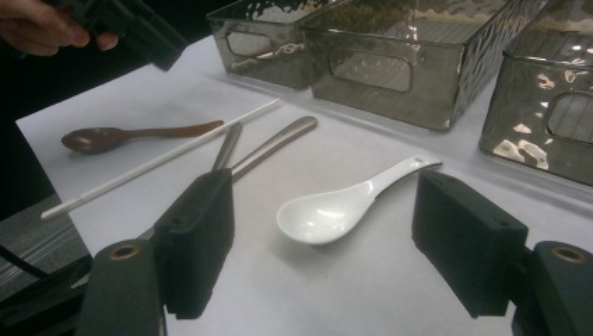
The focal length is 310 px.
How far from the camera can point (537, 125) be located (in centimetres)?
19.2

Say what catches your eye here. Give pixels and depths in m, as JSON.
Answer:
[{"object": "white spoon", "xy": [336, 210], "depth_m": 0.203}]

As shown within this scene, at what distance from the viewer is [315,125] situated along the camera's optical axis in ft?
0.969

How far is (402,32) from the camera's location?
1.420 ft

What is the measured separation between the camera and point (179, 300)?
0.226 ft

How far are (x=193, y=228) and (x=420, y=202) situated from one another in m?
0.069

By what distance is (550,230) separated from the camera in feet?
0.587

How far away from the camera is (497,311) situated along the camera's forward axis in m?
0.072

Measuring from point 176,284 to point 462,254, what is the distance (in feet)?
0.230

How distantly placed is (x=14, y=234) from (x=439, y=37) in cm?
160.7

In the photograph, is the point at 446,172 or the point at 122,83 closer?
the point at 446,172

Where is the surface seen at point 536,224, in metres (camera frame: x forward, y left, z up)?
(0.183, -0.146, -0.034)

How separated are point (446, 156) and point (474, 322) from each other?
0.416 ft

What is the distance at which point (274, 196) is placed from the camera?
23.7 cm

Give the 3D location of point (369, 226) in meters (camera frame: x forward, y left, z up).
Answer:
(0.202, -0.049, -0.039)

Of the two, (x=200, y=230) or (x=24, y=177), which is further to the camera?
(x=24, y=177)

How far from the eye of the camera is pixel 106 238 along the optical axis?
23.5 cm

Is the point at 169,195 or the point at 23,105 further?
the point at 23,105
